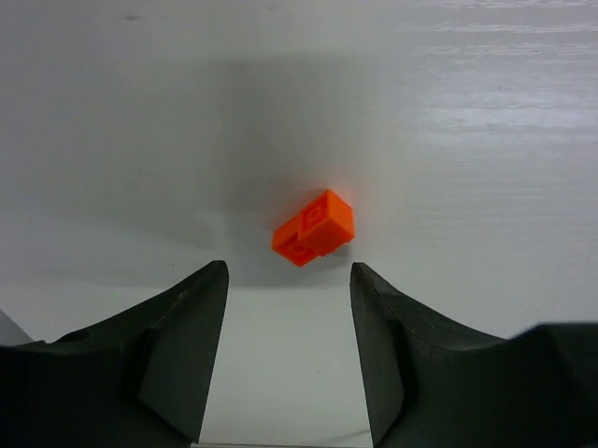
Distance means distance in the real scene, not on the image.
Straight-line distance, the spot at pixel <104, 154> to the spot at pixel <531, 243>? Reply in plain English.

The segment joining the spot at pixel <104, 154> and the spot at pixel <531, 243> has a length of 17 cm.

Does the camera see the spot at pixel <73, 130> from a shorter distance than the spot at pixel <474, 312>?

yes

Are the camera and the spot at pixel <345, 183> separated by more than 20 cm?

no

